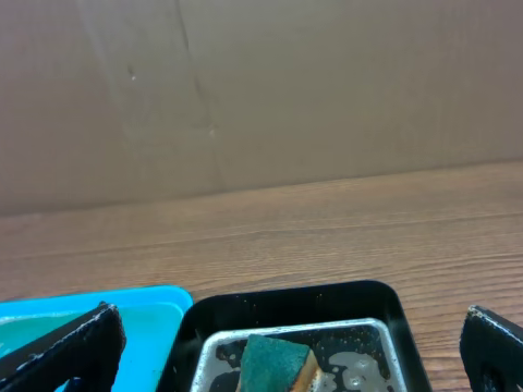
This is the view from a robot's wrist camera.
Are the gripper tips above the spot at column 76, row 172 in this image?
no

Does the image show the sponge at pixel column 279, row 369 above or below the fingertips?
below

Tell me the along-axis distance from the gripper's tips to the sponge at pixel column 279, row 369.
roughly 11.0 centimeters

